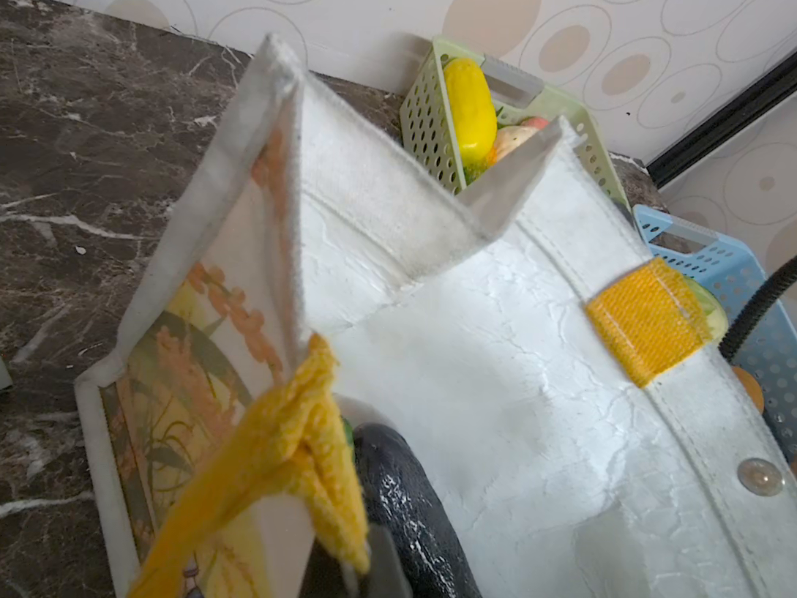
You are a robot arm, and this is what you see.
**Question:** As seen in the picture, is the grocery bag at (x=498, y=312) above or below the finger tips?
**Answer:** The grocery bag at (x=498, y=312) appears above the finger tips in the picture.

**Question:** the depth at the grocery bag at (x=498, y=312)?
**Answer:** About 21.4 cm from the camera.

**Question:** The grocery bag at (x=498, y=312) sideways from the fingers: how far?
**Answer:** Just about 6.8 cm right.

